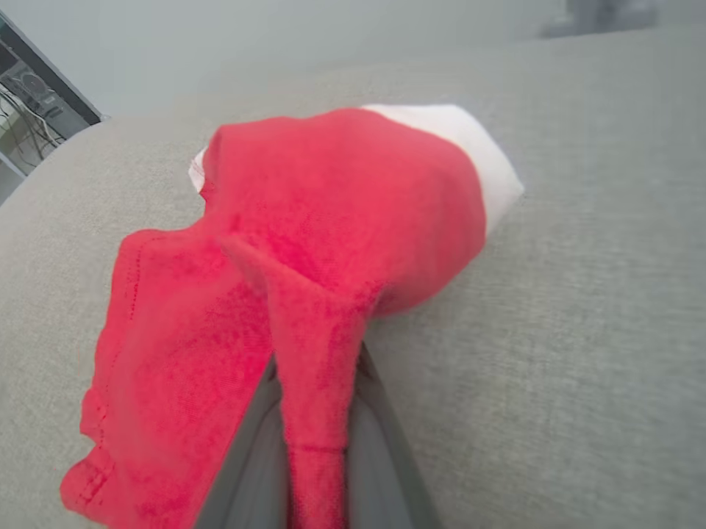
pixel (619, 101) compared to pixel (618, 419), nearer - pixel (618, 419)
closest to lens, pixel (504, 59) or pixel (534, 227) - pixel (534, 227)
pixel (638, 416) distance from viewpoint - 0.11 m
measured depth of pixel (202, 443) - 0.11 m
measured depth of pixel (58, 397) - 0.20 m
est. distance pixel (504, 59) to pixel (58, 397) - 0.36 m
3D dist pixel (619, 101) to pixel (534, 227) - 0.09 m
